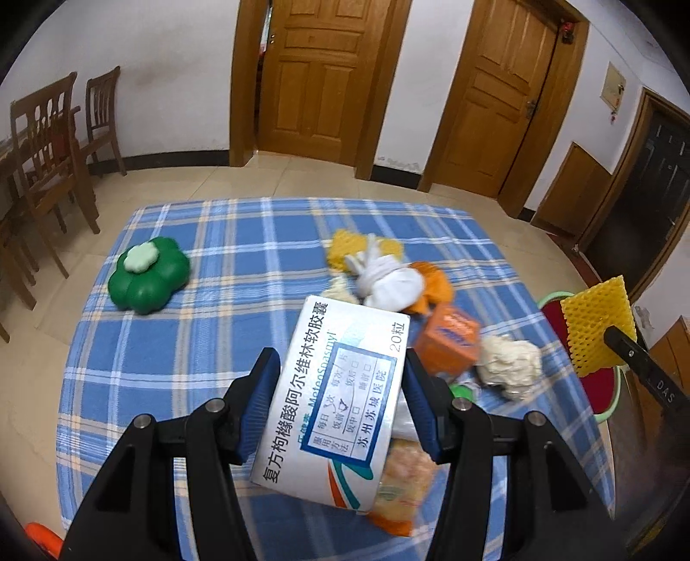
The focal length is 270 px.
- Between the spot at [347, 246] and the spot at [170, 361], what's closest to the camera?
= spot at [170, 361]
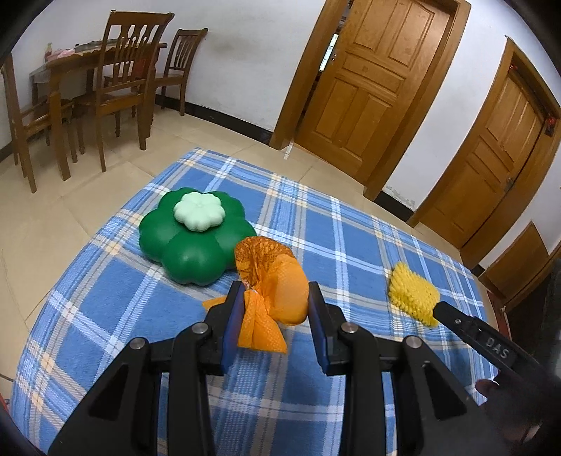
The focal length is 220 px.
- Between the spot at [444, 322] and the spot at [304, 172], what's closest to the camera?
= spot at [444, 322]
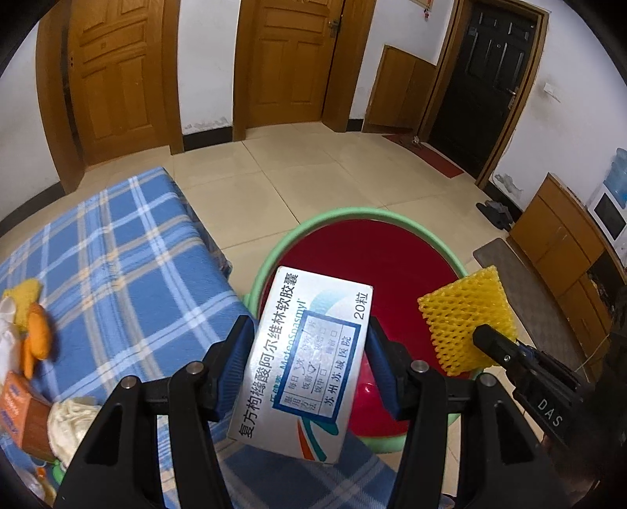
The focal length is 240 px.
- Between the spot at [341, 167] and the spot at [407, 127], what's closest to the camera?
= spot at [341, 167]
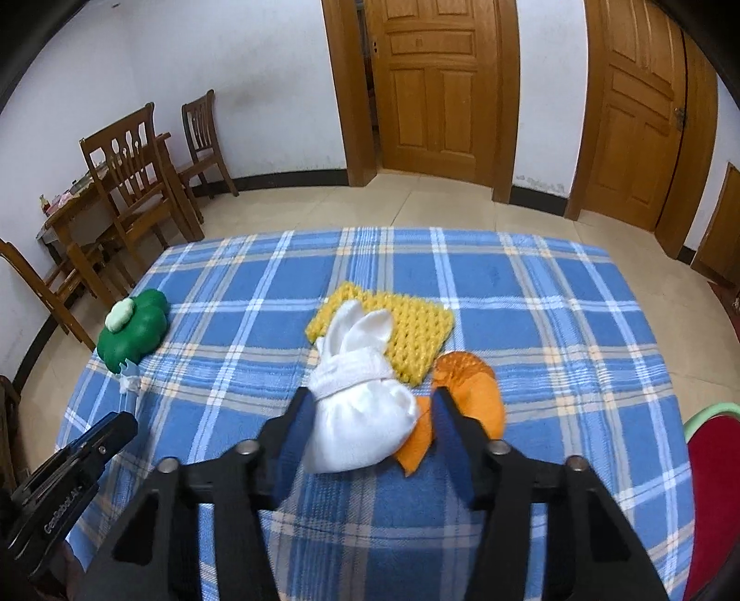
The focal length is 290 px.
- Between the spot at [412, 220] and the spot at [193, 260], what's closest to the camera?
= spot at [193, 260]
